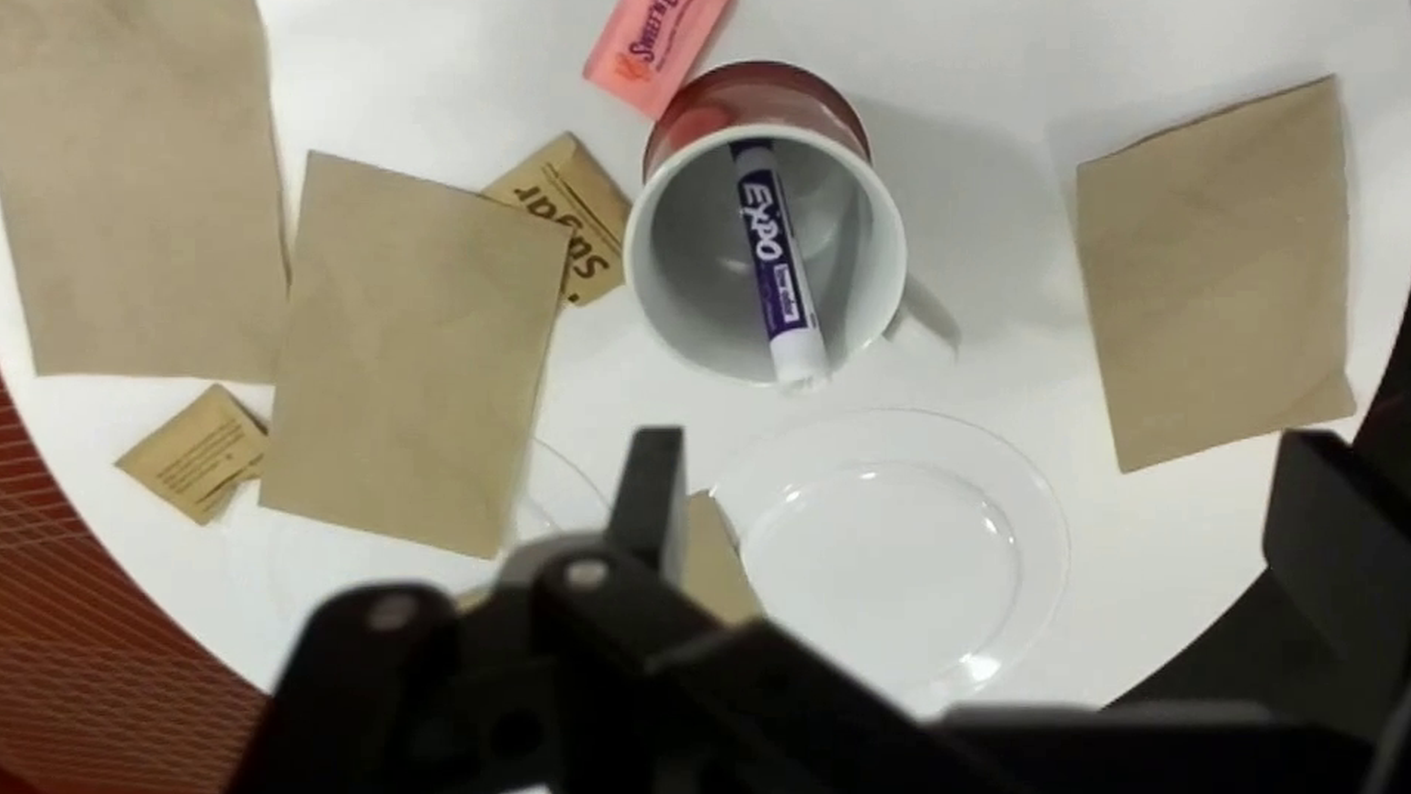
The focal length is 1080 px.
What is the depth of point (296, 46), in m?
0.402
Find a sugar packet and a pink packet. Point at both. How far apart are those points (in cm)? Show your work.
Sugar packet: at (571, 219), depth ≈ 43.4 cm
Pink packet: at (658, 25), depth ≈ 39.7 cm
Gap in the image plane ≈ 7.7 cm
Depth gap = 43.4 - 39.7 = 3.7 cm
Total distance = sqrt(gap in the image plane^2 + depth gap^2) = sqrt(7.7^2 + 3.7^2) = 8.5 cm
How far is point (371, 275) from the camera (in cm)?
44.2
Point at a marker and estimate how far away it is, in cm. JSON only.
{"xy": [769, 240], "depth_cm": 37.3}
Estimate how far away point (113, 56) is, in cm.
40.2
